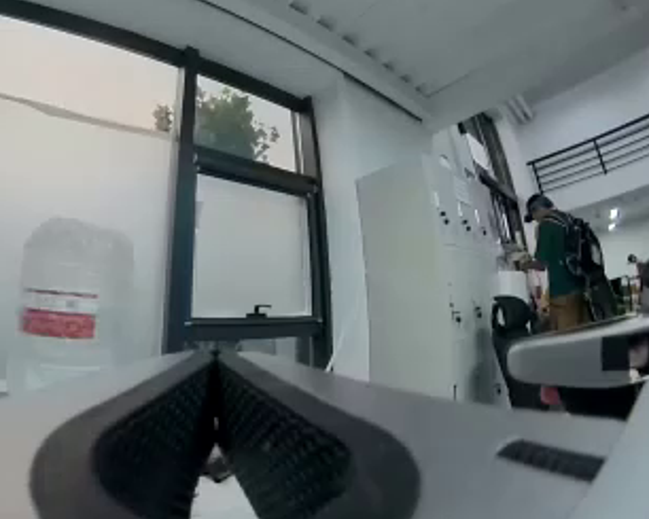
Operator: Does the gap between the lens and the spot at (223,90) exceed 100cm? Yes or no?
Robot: yes
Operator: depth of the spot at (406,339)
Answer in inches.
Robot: about 63in
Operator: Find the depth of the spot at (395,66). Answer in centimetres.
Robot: about 234cm
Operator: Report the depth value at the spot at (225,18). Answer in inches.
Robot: about 53in
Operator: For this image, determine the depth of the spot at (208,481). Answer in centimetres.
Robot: about 122cm
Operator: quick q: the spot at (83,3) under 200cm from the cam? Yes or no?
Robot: yes
